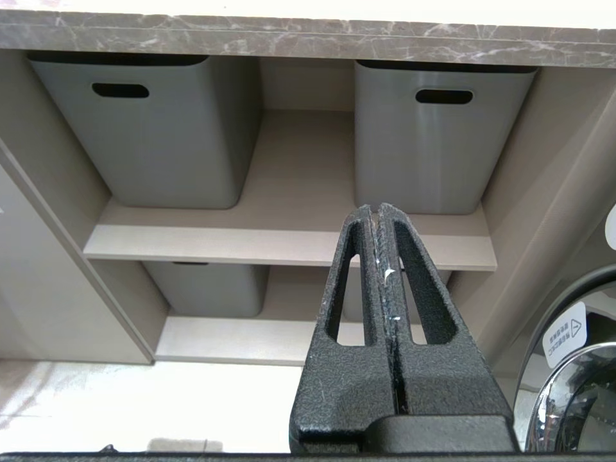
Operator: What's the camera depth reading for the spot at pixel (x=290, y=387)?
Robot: 95.4 centimeters
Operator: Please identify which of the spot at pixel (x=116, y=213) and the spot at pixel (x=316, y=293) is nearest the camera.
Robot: the spot at pixel (x=116, y=213)
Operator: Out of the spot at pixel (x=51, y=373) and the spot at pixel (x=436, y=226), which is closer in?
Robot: the spot at pixel (x=436, y=226)
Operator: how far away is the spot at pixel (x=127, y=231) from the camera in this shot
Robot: 72.2 centimeters
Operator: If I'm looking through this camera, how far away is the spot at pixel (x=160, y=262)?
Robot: 85.8 centimeters
